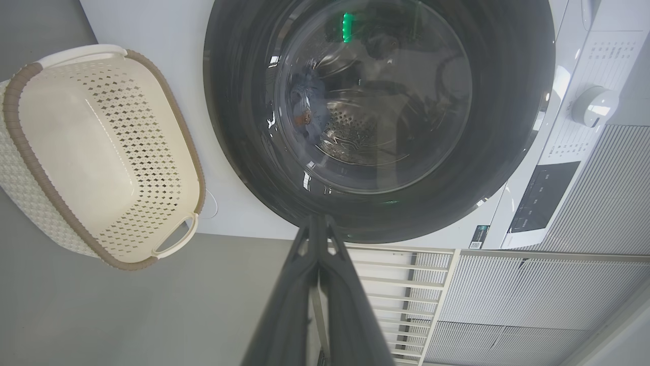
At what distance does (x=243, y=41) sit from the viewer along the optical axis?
320 mm

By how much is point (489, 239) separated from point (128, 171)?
2.289 feet

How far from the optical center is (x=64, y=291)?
346 mm

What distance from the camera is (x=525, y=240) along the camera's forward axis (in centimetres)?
47.2

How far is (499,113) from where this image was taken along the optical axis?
0.326m

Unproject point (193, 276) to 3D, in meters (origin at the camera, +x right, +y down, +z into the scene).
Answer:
(-0.339, 0.256, 0.632)

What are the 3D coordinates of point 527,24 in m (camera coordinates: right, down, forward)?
(0.230, -0.174, 0.267)

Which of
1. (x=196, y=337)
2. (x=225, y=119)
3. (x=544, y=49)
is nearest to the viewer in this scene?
(x=544, y=49)

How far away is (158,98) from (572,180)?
0.694m

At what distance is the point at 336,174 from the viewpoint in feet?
1.471

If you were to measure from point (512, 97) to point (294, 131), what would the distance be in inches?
12.32

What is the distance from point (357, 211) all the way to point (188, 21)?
388 millimetres

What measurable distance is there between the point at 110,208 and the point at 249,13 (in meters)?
0.402

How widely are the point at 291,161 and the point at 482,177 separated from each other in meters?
0.299

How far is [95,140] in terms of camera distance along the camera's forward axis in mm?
398

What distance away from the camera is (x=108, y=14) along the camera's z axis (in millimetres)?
350

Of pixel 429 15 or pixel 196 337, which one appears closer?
pixel 429 15

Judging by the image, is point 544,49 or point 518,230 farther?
point 518,230

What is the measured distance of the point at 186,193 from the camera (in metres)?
0.467

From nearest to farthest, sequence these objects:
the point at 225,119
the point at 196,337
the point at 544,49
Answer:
the point at 544,49
the point at 225,119
the point at 196,337

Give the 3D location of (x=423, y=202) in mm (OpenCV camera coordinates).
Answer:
(164, 42, 411)

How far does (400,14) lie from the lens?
0.315 m
